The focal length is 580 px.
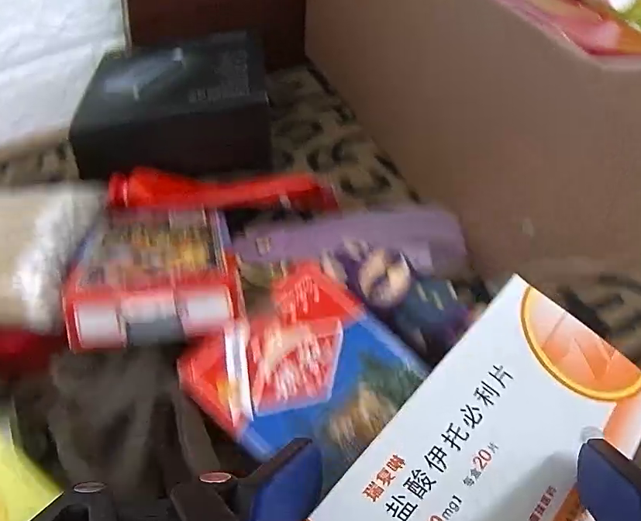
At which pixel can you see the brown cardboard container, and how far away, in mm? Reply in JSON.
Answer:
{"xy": [587, 129], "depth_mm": 167}

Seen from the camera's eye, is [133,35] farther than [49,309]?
Yes

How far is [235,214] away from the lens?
255mm

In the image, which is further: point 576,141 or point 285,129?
point 285,129

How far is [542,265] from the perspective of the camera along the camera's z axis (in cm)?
22.1

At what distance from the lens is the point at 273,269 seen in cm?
23.7

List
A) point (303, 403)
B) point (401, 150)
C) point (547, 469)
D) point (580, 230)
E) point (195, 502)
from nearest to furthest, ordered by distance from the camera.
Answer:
point (195, 502), point (547, 469), point (303, 403), point (580, 230), point (401, 150)

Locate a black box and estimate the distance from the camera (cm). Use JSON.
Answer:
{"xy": [176, 106], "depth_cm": 26.4}

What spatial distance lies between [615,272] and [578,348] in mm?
102

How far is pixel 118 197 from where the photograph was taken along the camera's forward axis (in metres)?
0.262

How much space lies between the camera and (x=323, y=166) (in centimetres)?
30.0

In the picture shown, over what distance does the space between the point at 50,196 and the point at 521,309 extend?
188mm

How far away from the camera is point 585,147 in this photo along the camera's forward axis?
174 millimetres

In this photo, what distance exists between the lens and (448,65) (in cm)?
22.4

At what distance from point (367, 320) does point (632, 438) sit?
3.66 inches

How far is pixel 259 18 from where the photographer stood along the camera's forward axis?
0.368m

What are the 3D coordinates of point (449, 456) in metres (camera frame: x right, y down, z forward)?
(0.033, 0.051, 0.143)

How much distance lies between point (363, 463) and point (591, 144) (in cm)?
12.4

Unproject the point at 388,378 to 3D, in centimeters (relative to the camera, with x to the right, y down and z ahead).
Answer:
(2.1, 3.7, 17.8)
